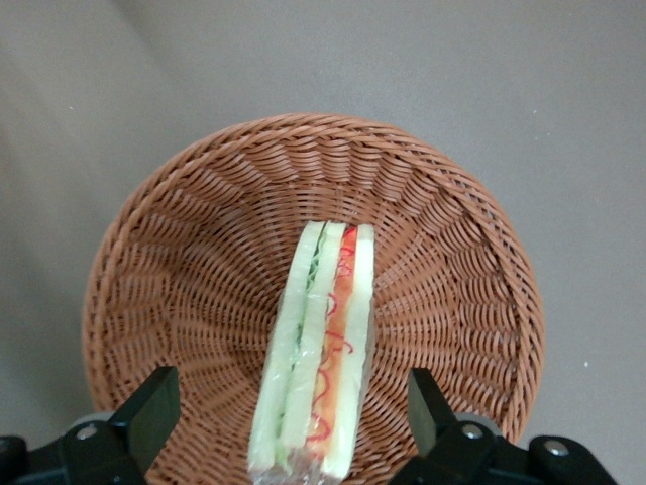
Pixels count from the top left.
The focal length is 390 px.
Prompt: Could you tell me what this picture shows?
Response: A wrapped white-bread sandwich with green and orange-red filling sits in a round brown wicker basket on a plain grey surface, with two black gripper fingers at the bottom edge.

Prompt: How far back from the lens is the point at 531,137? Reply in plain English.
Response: That's 28.0 centimeters.

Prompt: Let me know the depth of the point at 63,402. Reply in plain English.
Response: 31.4 centimeters, roughly.

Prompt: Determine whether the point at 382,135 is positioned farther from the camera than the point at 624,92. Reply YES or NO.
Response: NO

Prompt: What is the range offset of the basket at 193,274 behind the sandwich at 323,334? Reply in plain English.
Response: About 7.9 centimeters further away.

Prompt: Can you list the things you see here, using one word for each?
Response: Basket, sandwich, wrapper, gripper, surface

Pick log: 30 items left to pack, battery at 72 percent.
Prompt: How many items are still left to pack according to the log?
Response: 30 items

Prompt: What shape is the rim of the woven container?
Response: Round, like a circle

